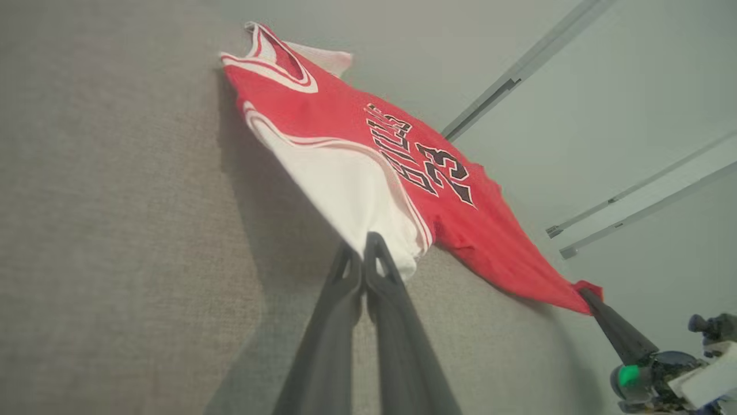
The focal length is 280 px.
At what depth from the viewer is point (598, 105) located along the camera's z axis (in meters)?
0.808

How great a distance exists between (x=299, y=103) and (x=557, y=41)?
738 mm

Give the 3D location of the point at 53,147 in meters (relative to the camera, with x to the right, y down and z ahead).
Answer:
(-0.120, -0.028, 0.101)

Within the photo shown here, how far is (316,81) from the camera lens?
24.4 cm

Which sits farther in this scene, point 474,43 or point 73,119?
point 474,43

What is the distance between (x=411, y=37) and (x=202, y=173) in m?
0.600

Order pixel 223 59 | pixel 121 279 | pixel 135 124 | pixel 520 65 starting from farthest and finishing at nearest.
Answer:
pixel 520 65 > pixel 223 59 > pixel 135 124 > pixel 121 279

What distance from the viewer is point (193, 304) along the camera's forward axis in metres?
0.106

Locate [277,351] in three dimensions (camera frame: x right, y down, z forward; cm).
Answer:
(-3.8, 5.5, 11.8)

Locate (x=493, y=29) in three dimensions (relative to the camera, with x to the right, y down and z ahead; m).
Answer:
(0.271, -0.415, 0.594)

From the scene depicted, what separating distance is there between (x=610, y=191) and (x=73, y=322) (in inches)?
63.52

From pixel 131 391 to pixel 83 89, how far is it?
0.130 m

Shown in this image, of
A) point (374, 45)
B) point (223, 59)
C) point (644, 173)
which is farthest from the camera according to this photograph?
point (644, 173)

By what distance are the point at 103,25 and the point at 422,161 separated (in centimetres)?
26.0

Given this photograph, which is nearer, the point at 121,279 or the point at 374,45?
the point at 121,279

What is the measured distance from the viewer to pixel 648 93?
78.7 cm

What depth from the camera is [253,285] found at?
12.5 cm

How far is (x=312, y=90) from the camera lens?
0.226 meters

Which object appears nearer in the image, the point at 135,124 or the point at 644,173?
the point at 135,124

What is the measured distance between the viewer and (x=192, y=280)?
110 millimetres

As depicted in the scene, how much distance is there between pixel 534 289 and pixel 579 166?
3.298 feet

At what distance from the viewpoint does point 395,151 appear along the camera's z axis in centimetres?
27.3

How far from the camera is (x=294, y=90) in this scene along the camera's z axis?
208 millimetres
